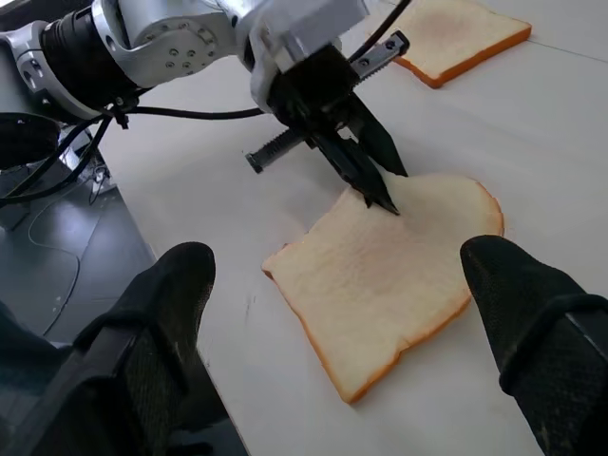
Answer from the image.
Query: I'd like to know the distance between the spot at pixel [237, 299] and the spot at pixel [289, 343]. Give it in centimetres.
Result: 5.4 centimetres
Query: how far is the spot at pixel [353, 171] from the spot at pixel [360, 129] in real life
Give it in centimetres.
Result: 3.5 centimetres
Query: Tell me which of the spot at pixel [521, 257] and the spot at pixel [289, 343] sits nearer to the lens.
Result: the spot at pixel [521, 257]
